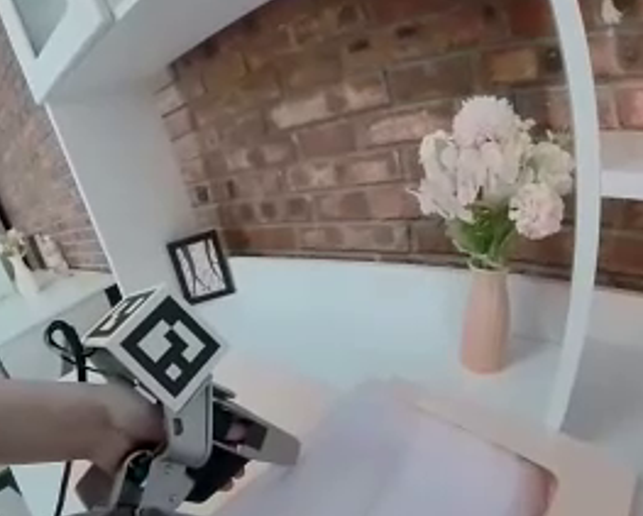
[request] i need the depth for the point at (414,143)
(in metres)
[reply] Roughly 0.599 metres
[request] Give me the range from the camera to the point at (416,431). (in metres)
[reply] Roughly 0.382 metres
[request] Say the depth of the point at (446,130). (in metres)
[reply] Roughly 0.569 metres
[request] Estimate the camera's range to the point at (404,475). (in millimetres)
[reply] Roughly 332 millimetres
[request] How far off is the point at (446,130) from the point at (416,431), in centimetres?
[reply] Roughly 40.1 centimetres
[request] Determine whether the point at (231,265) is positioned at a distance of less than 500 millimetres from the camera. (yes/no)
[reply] No
